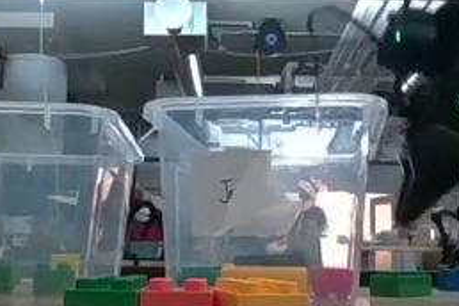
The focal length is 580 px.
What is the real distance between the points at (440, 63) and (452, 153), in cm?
14.9
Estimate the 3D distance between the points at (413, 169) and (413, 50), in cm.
13.9
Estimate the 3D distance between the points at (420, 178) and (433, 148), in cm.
5.8
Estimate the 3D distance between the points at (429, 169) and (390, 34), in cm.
16.5
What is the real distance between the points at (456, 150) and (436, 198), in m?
0.067
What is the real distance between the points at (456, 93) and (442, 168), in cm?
8.4
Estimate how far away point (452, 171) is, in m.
0.539
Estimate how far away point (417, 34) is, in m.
0.608
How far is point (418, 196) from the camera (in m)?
0.567
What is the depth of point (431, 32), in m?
0.599
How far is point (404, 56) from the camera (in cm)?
62.1
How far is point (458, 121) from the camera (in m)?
0.570
